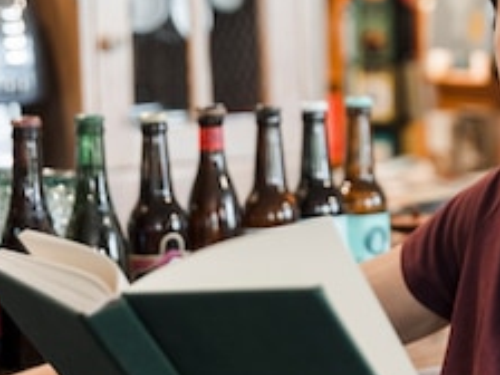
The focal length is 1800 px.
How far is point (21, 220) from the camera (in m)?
1.979
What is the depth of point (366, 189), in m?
2.312
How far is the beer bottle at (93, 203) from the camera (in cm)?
202.7
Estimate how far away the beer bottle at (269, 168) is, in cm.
220.1
